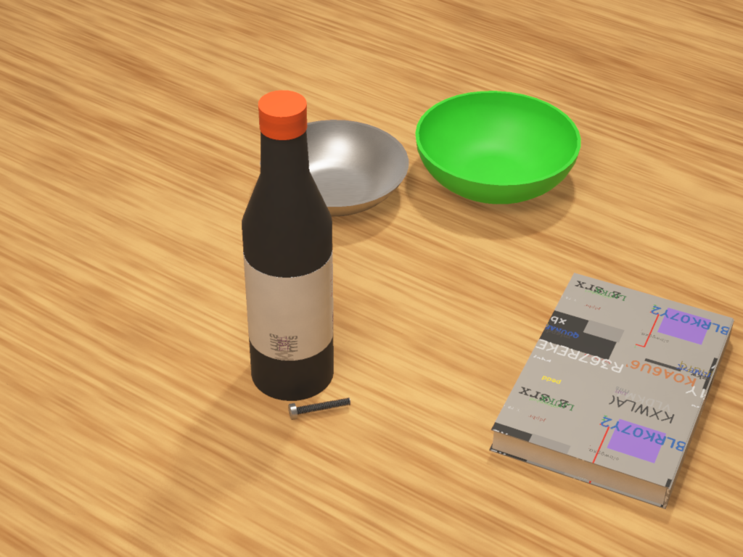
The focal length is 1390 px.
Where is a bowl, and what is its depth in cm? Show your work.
Pixel: (497, 146)
Opposite edges: (417, 147), (580, 147)
Size in the image = 580 − 417 = 163 px
Actual size ≈ 13.6 cm
Depth = focal length × actual size / size in the image = 1390 × 13.6 / 163 = 116.0 cm
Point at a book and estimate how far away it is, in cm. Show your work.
Pixel: (614, 389)
Opposite edges: (530, 357), (700, 414)
Size in the image = √((700 − 530)² + (414 − 357)²) = 179 px
Actual size ≈ 12.5 cm
Depth = focal length × actual size / size in the image = 1390 × 12.5 / 179 = 97.1 cm
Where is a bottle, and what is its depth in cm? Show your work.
Pixel: (288, 260)
Opposite edges: (243, 246), (332, 244)
Size in the image = √((332 − 243)² + (246 − 244)²) = 89 px
Actual size ≈ 5.8 cm
Depth = focal length × actual size / size in the image = 1390 × 5.8 / 89 = 90.6 cm
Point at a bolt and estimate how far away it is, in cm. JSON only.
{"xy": [316, 407], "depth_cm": 96.8}
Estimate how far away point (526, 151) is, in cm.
120.6
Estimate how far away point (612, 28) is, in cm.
138.1
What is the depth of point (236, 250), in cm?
111.0
